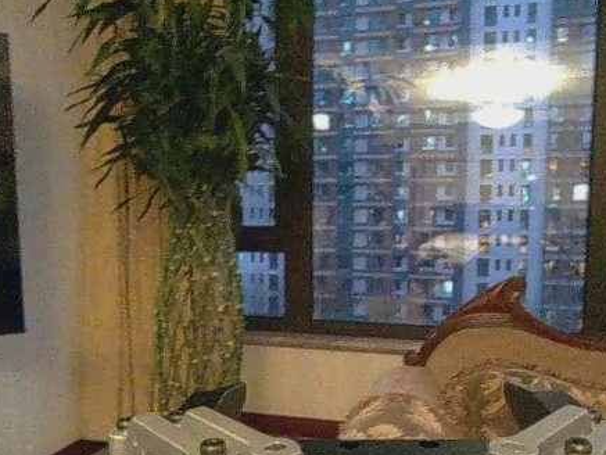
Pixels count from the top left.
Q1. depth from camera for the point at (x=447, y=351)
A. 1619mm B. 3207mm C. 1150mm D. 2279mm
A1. A

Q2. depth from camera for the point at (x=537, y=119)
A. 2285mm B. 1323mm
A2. A

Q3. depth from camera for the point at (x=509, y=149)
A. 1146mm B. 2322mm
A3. B

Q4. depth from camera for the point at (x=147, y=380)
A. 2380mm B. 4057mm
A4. A

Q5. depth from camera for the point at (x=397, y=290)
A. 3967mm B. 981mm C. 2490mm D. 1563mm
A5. C

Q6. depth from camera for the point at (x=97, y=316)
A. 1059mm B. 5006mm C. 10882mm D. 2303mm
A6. D

